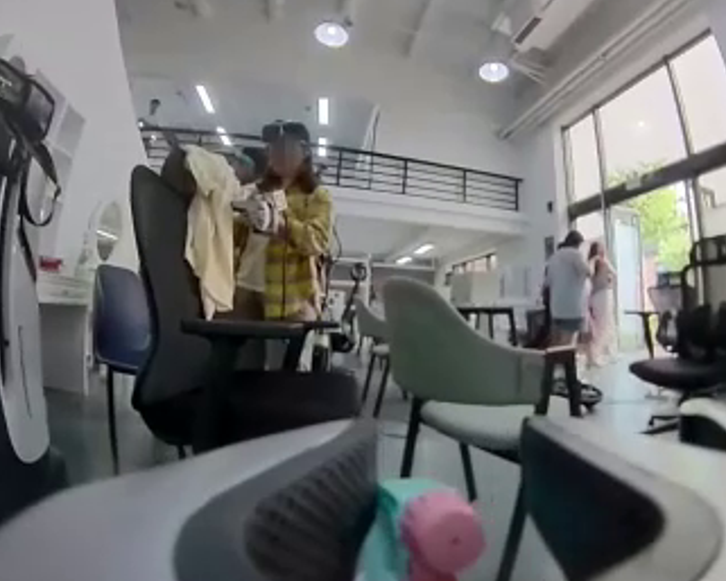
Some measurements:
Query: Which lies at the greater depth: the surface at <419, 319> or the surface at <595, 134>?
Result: surface at <595, 134>
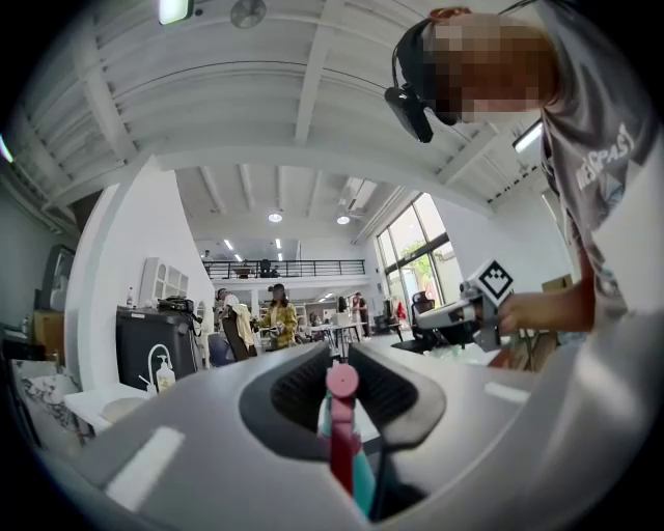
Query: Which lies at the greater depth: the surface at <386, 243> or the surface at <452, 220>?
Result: surface at <386, 243>
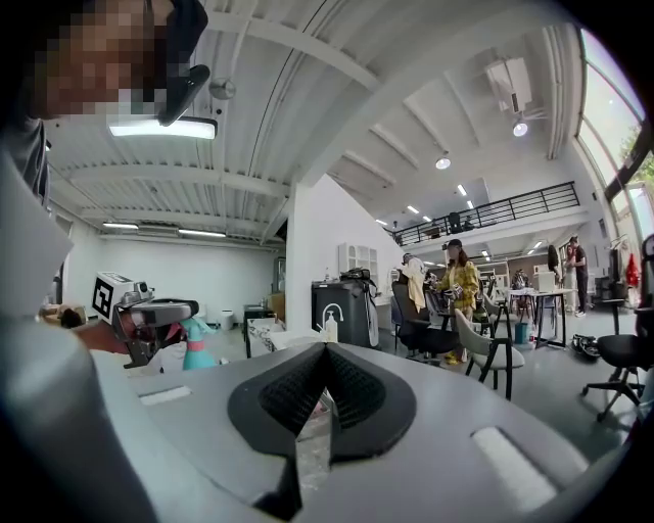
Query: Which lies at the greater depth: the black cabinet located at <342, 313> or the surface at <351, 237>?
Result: surface at <351, 237>
